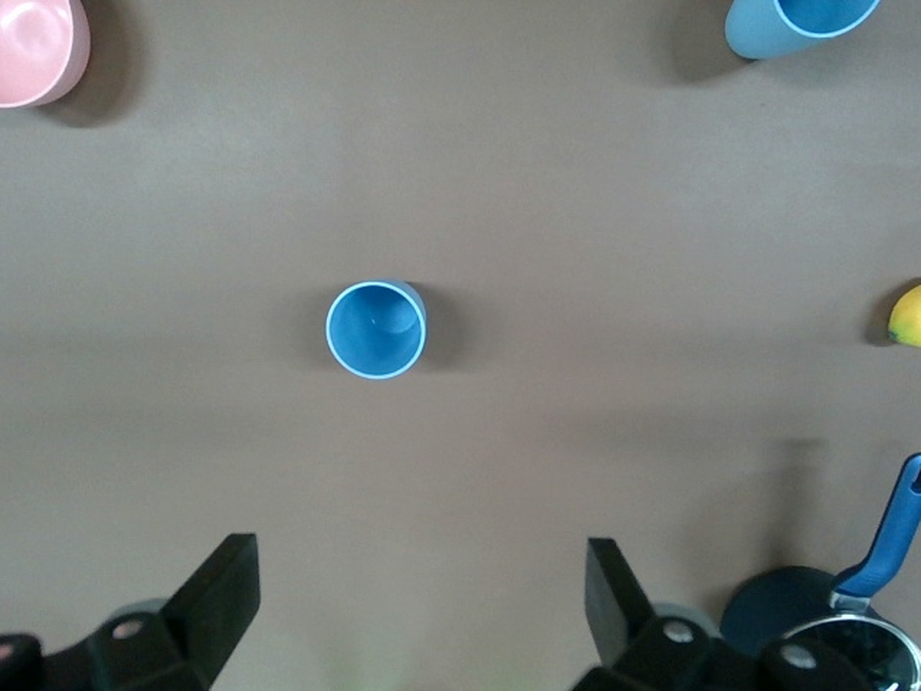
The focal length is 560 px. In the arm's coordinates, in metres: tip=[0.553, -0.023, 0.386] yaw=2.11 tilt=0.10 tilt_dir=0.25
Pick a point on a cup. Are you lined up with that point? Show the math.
Cup: at (376, 323)
Spot straight below the gripper: (460, 325)
Gap right in the image ≈ -0.082 m
Gap up in the image ≈ 0.004 m
Image right, in the arm's axes = (cos(yaw), sin(yaw)) = (cos(2.11), sin(2.11)) = (-0.513, 0.858)
Image up, in the arm's axes = (-sin(yaw), cos(yaw)) = (-0.858, -0.513)
Move = gap right × image right + gap up × image up = -0.082 × (-0.513, 0.858) + 0.004 × (-0.858, -0.513) = (0.039, -0.072) m
Target = tip + move = (0.553, -0.023) + (0.039, -0.072) = (0.592, -0.095) m
Length of the move = √(0.039² + (-0.072)²) = 0.082 m
Lined up (within 0.02 m)? 0.082 ≥ 0.02, so no
